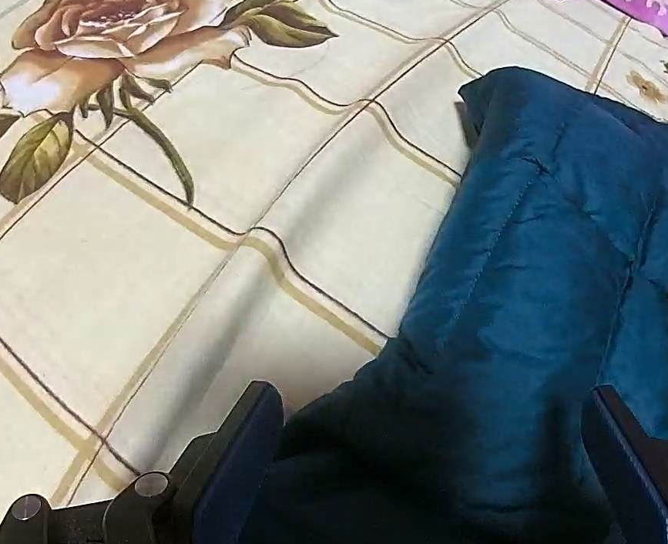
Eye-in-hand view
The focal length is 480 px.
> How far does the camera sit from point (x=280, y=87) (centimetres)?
24.8 centimetres.
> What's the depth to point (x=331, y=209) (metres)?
0.205 metres.
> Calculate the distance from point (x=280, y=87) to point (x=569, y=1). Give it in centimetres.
36.0 centimetres.
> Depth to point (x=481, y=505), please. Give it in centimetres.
12.5 centimetres.
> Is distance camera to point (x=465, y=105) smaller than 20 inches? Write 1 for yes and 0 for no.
1
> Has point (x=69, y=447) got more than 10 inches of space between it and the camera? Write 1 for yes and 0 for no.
0
